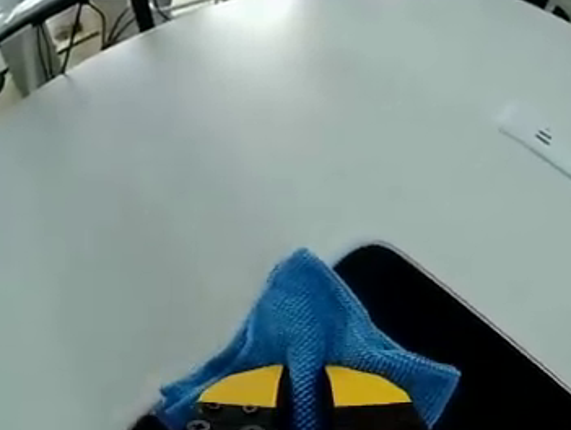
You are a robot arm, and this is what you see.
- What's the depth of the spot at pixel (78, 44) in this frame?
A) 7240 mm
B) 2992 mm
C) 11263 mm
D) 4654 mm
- B
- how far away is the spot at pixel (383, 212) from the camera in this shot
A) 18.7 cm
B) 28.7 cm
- A
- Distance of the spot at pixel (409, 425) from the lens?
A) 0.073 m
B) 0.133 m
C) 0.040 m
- A
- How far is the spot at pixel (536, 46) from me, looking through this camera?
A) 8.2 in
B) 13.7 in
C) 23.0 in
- B
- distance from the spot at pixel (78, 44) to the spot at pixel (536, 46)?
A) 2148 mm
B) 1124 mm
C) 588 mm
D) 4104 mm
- D
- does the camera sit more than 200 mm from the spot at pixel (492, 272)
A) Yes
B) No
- B
